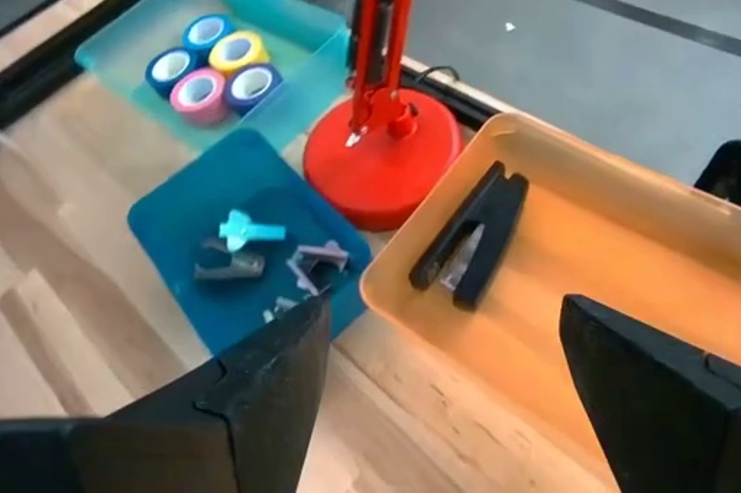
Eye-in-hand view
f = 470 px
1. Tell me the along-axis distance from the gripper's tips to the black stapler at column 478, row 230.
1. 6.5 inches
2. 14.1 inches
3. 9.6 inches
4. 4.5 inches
3
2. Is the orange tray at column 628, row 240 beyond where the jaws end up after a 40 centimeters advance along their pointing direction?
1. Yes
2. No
2
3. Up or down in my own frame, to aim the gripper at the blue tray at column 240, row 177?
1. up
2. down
2
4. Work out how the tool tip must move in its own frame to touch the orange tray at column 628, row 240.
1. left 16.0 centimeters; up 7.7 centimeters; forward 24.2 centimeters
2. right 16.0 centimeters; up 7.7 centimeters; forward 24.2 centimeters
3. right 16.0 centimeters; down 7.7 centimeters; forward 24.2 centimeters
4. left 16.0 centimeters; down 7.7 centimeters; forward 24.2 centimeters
3
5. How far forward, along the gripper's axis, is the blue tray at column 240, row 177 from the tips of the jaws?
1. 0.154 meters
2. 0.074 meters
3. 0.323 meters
3
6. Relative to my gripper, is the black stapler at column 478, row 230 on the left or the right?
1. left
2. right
2
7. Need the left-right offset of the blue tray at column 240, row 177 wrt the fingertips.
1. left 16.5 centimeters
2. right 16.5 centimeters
1
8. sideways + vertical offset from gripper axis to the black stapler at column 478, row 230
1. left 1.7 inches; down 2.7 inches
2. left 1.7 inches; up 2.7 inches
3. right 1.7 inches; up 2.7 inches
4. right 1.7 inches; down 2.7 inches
4
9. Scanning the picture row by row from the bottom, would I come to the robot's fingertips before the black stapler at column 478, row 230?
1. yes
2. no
1
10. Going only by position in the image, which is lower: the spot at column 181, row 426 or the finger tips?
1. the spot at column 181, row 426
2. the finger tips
1
